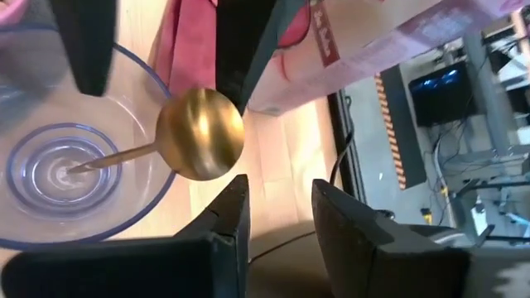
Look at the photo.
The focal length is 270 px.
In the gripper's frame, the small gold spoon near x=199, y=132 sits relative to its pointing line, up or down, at 0.9 in up.
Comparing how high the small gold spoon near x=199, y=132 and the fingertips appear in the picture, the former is higher.
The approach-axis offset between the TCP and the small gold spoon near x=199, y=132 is 0.4 in.
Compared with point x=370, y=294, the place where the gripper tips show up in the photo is higher.
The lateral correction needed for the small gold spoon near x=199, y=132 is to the left.
